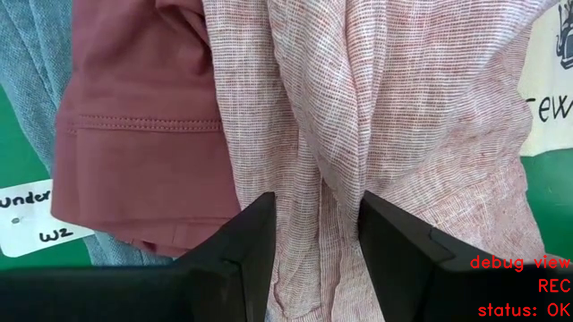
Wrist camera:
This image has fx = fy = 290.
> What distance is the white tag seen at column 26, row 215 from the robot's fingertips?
147mm.
